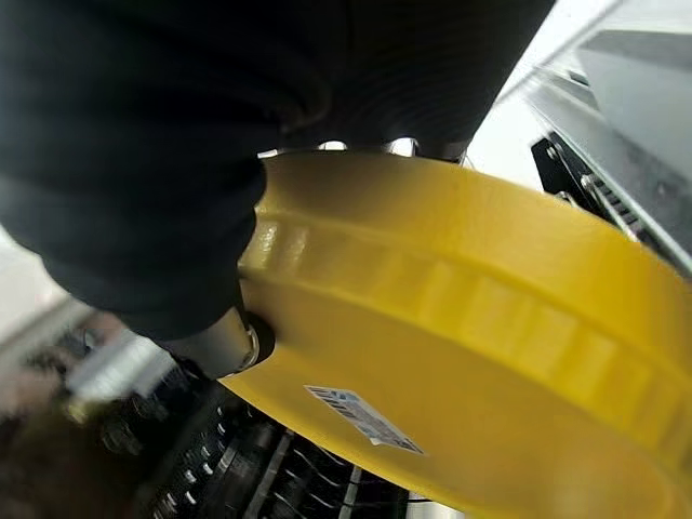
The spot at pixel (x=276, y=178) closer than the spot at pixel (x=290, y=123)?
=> No
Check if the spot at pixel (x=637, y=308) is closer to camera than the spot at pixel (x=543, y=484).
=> Yes
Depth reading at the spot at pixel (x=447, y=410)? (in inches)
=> That's 4 inches.
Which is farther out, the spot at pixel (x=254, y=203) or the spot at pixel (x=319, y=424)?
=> The spot at pixel (x=319, y=424) is the more distant one.
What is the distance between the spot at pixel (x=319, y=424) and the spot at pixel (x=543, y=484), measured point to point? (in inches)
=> 4 inches
